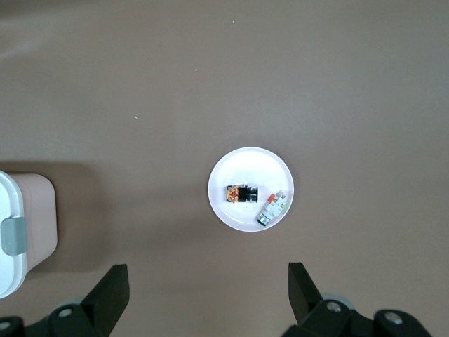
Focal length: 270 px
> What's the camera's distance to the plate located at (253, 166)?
597 millimetres.
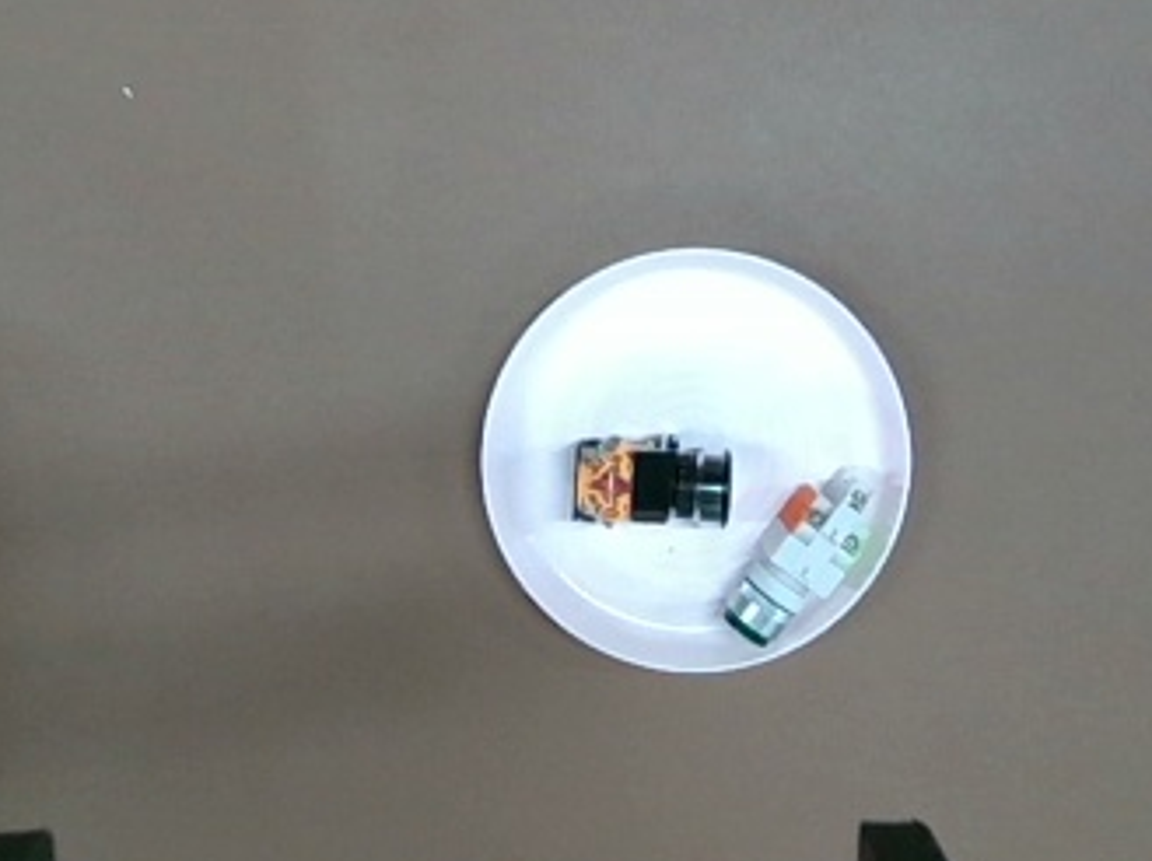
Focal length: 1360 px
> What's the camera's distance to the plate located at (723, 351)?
596 millimetres.
